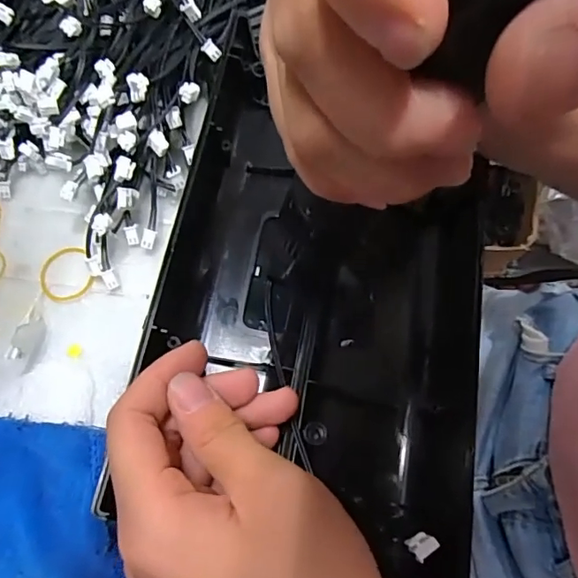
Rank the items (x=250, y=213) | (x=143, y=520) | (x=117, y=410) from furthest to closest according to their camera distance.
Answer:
1. (x=250, y=213)
2. (x=117, y=410)
3. (x=143, y=520)

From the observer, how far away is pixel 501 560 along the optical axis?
36.4 cm

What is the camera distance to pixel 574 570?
31.5 centimetres

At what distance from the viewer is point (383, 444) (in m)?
0.226

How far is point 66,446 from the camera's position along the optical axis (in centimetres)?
21.8

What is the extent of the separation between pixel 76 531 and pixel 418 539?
0.442 feet

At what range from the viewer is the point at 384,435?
22.8 centimetres

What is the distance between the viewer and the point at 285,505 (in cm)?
14.7

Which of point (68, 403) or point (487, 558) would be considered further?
point (487, 558)

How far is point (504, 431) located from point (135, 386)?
31.4 centimetres

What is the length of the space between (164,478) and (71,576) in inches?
3.38

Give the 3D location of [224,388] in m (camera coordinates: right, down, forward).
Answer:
(-0.025, 0.039, 0.198)

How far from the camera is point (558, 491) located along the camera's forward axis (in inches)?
13.15

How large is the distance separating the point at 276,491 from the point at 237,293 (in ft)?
0.404

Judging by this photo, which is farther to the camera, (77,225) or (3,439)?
(77,225)

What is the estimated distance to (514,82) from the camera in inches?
3.56

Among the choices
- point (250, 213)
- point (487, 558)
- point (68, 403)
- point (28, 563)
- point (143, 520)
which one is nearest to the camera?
point (143, 520)

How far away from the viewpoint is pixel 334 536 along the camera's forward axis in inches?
5.93

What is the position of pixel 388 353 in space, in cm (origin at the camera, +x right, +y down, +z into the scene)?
(4.6, 3.0, 24.5)

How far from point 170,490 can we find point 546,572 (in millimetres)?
299

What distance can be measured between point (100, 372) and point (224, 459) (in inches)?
4.15

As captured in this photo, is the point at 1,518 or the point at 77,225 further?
the point at 77,225

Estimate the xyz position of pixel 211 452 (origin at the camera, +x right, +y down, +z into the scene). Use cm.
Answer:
(-2.6, 5.5, 16.9)
